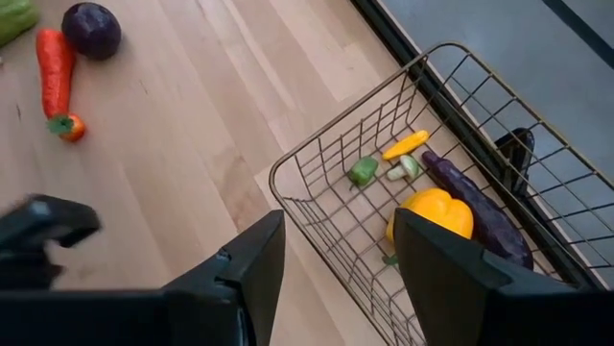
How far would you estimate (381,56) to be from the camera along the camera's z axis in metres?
0.425

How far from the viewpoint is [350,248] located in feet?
1.182

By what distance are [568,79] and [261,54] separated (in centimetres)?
145.3

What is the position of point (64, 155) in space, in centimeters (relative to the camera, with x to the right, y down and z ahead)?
(-31.7, -2.4, 40.8)

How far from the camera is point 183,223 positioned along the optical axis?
1.238 feet

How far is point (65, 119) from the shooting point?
39.2cm

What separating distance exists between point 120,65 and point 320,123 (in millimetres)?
300

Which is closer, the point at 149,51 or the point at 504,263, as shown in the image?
the point at 504,263

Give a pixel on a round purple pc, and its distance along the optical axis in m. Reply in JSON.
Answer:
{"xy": [91, 30], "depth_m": 0.404}

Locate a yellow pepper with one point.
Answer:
(433, 213)

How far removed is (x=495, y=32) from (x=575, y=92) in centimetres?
40.9

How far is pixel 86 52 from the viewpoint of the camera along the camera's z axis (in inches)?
16.43

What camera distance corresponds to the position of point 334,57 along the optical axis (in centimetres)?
42.8

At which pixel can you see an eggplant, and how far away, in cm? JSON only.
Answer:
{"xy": [476, 211], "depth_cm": 32.6}

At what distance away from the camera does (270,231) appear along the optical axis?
0.086 m

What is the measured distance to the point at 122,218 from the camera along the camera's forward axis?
0.382 m

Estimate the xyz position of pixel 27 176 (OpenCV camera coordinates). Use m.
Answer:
(-0.362, 0.003, 0.403)

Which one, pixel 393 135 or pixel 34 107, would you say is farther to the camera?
pixel 34 107

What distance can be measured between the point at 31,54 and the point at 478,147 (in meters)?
0.629

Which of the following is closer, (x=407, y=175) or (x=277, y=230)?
(x=277, y=230)
